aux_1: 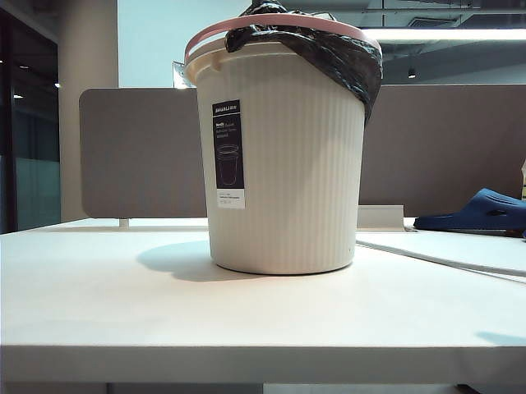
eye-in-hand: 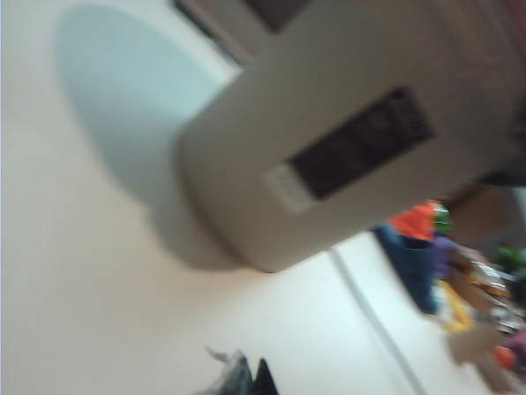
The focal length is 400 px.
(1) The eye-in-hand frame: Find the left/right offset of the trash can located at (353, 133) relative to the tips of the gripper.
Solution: right 5.3 centimetres
